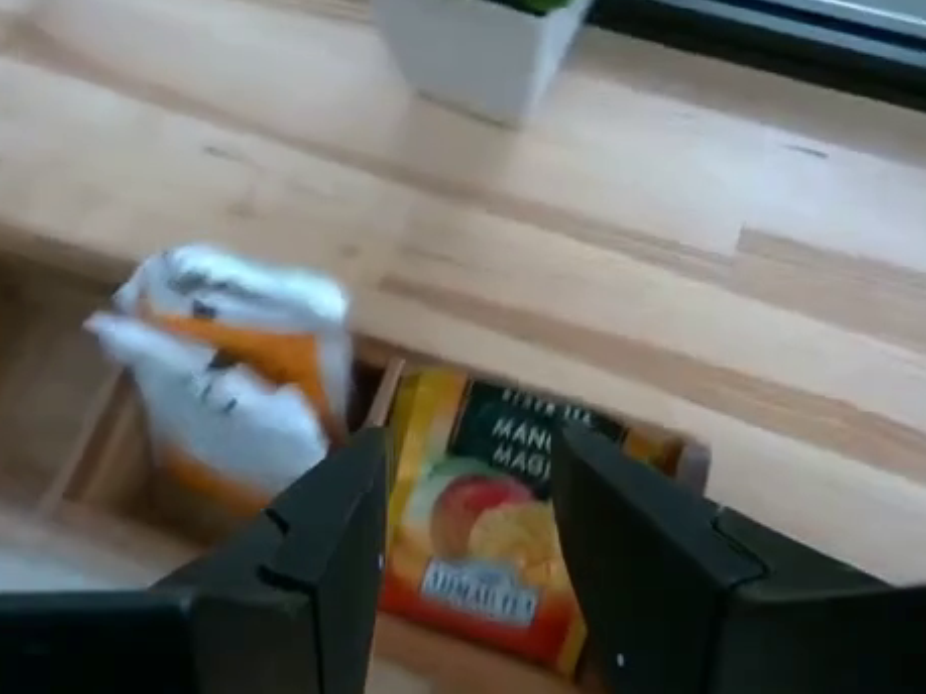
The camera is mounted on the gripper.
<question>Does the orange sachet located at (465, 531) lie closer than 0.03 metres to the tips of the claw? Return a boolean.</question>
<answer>false</answer>
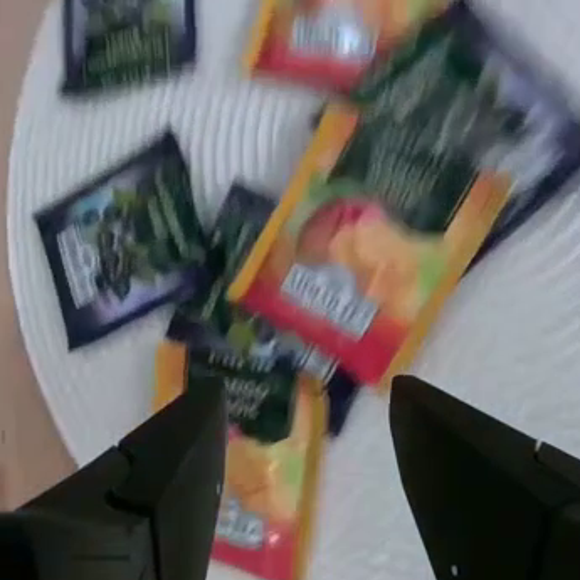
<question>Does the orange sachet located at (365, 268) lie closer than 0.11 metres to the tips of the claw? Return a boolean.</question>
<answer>true</answer>
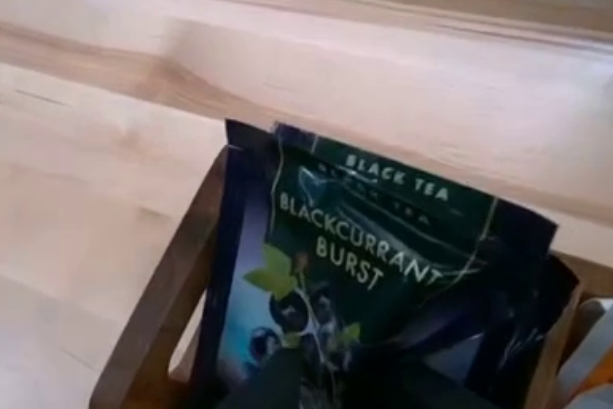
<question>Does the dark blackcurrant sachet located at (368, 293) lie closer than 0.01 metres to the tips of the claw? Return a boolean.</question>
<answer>false</answer>
